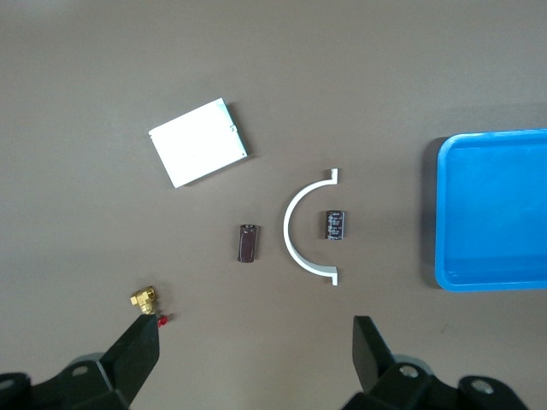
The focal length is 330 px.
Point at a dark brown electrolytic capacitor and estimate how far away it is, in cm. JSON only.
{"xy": [248, 231], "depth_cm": 56.2}
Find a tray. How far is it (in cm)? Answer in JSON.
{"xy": [491, 238], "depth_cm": 56.8}
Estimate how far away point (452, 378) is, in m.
0.617
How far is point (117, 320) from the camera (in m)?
0.619
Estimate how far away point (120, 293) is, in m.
0.610
